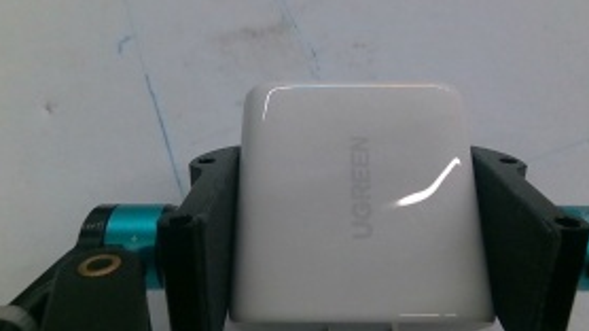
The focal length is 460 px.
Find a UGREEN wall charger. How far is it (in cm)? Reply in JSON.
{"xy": [363, 259], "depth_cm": 8.7}
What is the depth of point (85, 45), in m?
0.163
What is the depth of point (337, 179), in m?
0.094
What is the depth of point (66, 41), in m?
0.164
